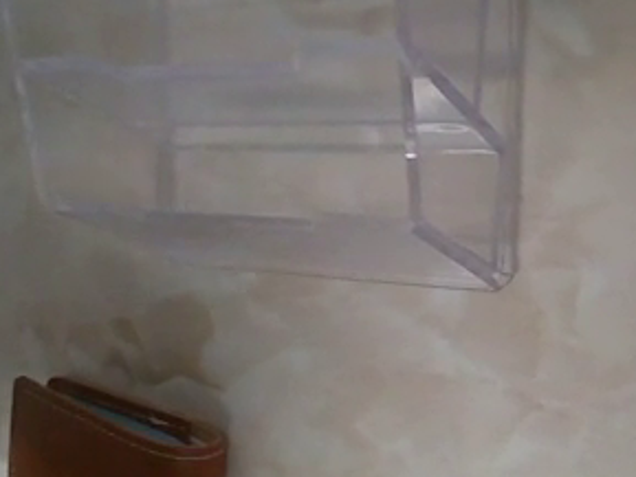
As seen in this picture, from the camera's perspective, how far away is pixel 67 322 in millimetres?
283

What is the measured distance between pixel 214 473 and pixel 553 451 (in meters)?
0.097

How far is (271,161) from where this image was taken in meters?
0.234

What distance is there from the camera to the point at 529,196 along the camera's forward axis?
19.5 cm

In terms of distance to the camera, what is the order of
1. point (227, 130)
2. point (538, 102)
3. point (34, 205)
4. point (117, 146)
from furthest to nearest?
point (34, 205) > point (117, 146) > point (227, 130) > point (538, 102)

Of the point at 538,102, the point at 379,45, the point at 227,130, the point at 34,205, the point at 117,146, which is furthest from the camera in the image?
the point at 34,205

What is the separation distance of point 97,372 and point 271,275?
0.076 metres

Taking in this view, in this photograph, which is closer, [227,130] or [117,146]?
[227,130]

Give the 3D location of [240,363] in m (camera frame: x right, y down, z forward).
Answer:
(-0.021, 0.035, 0.246)

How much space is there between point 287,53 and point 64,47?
8.2 centimetres

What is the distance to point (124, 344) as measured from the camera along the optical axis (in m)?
0.270

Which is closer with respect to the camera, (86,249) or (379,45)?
(379,45)

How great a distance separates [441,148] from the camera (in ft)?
0.678

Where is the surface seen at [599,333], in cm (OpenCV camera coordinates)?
(6.3, 2.1, 18.9)

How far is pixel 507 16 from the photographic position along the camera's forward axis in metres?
0.195

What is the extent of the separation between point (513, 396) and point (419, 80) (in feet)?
0.259

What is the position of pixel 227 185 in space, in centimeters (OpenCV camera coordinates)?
(-2.4, -1.4, 24.3)

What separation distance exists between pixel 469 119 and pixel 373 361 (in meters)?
0.066

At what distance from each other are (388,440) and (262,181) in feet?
0.251

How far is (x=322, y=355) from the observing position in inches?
9.06

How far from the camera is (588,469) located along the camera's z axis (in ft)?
0.631

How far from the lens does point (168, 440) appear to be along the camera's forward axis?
9.47 inches

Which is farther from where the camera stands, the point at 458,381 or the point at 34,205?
the point at 34,205
